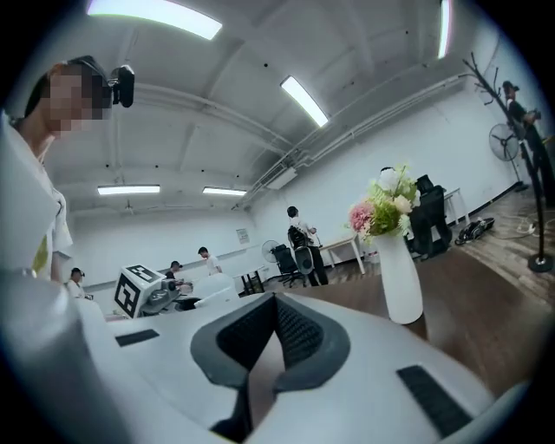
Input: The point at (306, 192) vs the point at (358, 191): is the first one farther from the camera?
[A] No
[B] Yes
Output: [B]
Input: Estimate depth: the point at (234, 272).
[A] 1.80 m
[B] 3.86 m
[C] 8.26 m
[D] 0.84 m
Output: [B]
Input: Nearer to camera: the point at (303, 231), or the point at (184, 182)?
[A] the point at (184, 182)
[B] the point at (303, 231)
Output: [B]
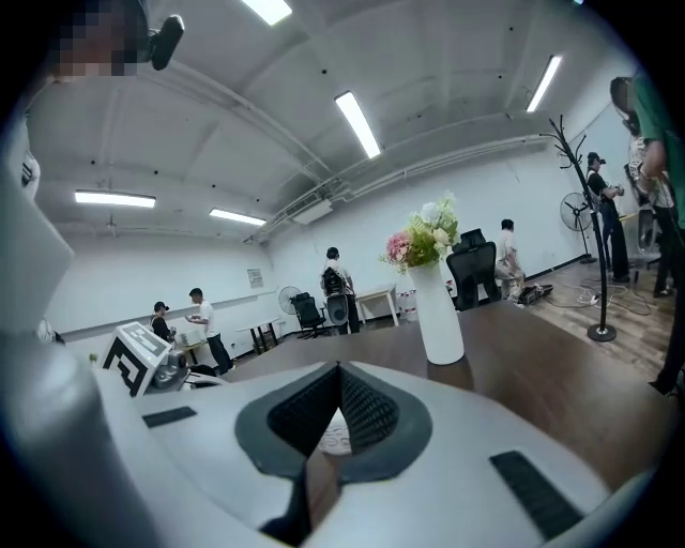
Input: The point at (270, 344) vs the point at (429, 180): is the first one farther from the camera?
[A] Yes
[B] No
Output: [A]
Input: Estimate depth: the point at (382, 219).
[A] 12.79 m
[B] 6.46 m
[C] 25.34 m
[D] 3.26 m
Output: [D]
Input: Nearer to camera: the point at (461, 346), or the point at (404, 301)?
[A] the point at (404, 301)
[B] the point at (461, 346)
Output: [B]
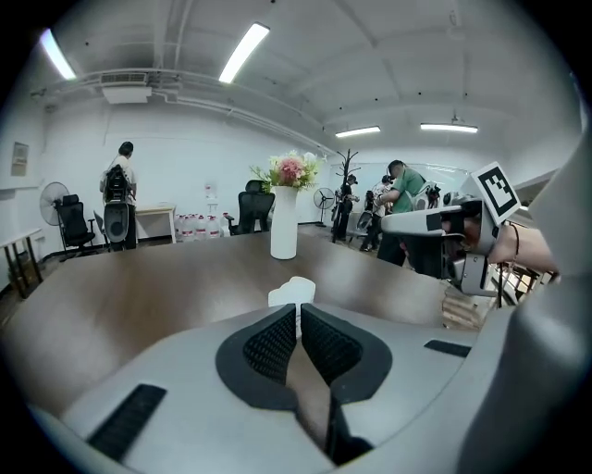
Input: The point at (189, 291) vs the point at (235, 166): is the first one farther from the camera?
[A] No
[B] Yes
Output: [A]
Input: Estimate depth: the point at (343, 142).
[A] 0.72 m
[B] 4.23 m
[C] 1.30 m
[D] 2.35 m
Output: [B]
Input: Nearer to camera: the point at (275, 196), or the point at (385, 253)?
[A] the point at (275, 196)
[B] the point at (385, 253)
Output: [B]
